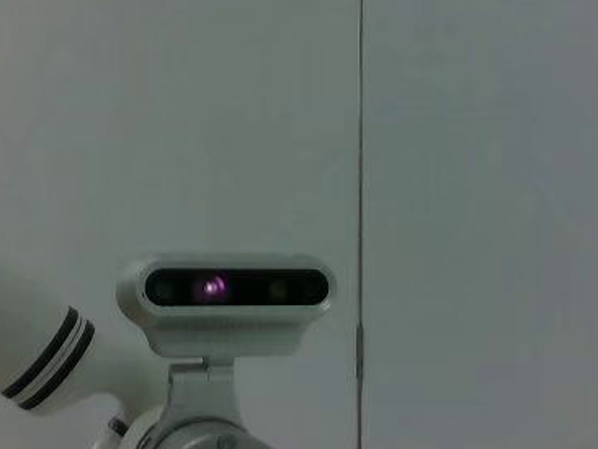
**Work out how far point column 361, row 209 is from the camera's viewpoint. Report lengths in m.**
Point column 361, row 209 sits about 0.809 m away.

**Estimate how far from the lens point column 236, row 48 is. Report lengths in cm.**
80.1 cm, roughly.

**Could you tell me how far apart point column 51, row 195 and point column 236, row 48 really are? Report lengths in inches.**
They're about 7.5 in apart.

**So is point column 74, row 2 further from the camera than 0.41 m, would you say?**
Yep

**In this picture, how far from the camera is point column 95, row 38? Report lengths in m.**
0.794 m, roughly.

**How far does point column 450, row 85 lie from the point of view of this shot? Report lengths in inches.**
Around 32.0 in.

